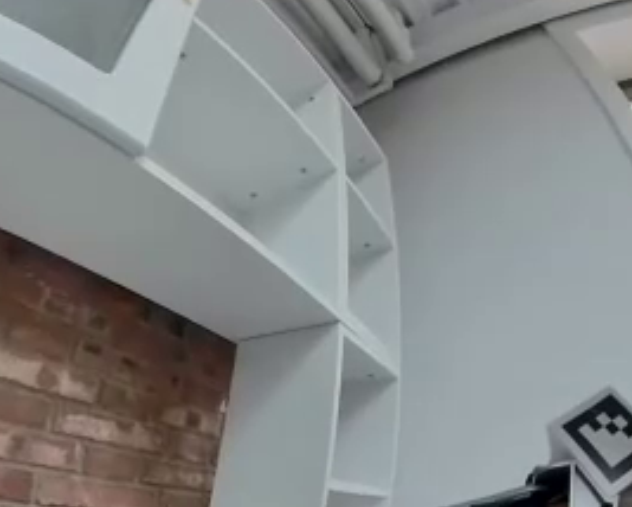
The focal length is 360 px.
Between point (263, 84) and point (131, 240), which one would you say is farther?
point (263, 84)

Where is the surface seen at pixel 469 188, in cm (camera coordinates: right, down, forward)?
(55.5, -24.6, 141.0)

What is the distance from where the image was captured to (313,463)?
0.485 m

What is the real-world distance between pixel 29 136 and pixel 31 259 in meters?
0.281

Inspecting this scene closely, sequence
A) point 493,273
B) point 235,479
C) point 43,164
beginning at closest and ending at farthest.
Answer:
point 43,164, point 235,479, point 493,273

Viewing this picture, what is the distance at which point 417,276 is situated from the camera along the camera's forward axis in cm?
132.4

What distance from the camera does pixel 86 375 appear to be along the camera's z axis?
47.4 cm

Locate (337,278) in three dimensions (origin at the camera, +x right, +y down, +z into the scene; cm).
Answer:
(3.7, 4.2, 64.9)

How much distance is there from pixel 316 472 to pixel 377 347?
1.002 ft

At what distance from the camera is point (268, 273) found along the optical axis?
50.0cm

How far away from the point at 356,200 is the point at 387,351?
0.332 meters

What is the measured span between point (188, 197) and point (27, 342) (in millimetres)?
342

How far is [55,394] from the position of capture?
0.416m

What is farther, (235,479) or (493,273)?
(493,273)

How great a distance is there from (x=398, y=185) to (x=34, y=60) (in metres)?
1.461

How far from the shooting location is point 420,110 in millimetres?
1775

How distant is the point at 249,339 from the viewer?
27.43 inches

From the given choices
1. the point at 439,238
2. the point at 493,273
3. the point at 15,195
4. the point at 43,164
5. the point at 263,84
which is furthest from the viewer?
the point at 439,238

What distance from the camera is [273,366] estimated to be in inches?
24.80

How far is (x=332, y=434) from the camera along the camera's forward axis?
0.504 m

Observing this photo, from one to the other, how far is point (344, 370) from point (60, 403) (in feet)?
1.892

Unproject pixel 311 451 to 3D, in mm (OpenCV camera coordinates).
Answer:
(10, 292, 501)

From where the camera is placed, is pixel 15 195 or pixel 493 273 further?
pixel 493 273
